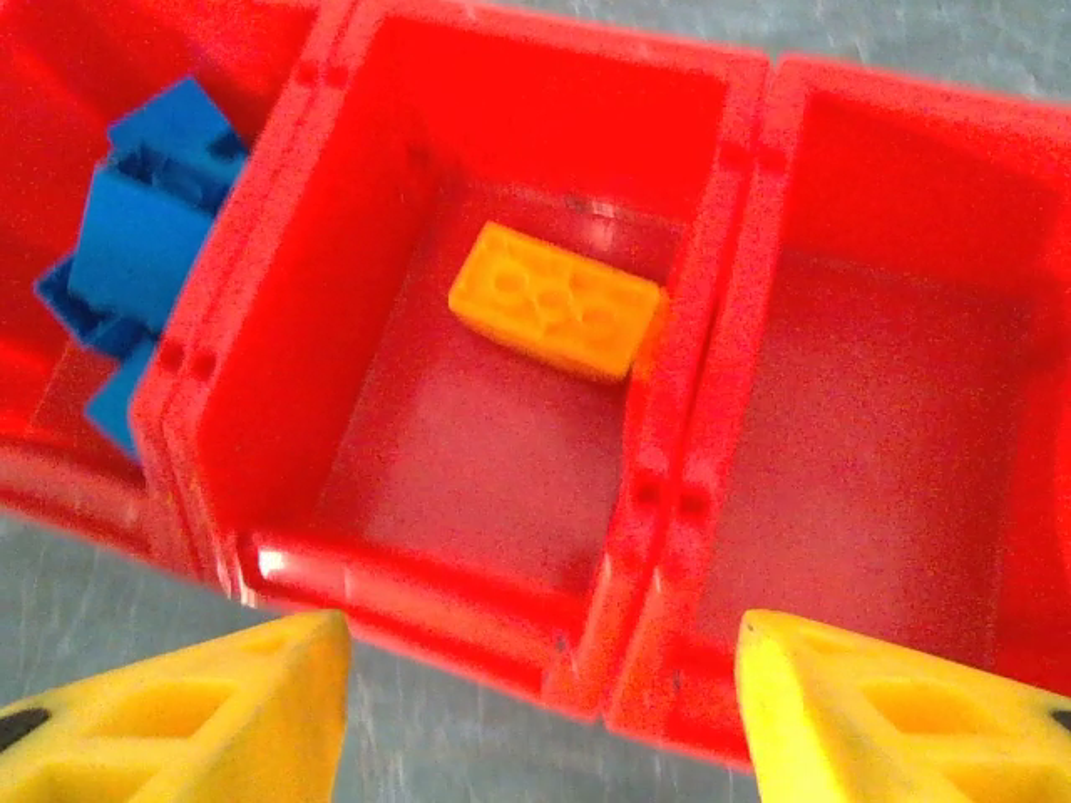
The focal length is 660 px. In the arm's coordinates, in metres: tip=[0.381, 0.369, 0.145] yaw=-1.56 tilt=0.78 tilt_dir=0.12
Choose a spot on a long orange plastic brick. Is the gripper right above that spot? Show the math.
Long orange plastic brick: pixel (563, 308)
Going straight down, the gripper lands at: (575, 629)
Gap right in the image ≈ -0.004 m
Gap up in the image ≈ 0.099 m
Image right, in the arm's axes = (cos(yaw), sin(yaw)) = (cos(-1.56), sin(-1.56)) = (0.011, -1.000)
Image up, in the arm's axes = (-sin(yaw), cos(yaw)) = (1.000, 0.011)
Move = gap right × image right + gap up × image up = -0.004 × (0.011, -1.000) + 0.099 × (1.000, 0.011) = (0.099, 0.005) m
Target = tip + move = (0.381, 0.369) + (0.099, 0.005) = (0.480, 0.374) m
Length of the move = √(0.099² + 0.005²) = 0.099 m
Lined up (within 0.02 m)? 0.099 ≥ 0.02, so no
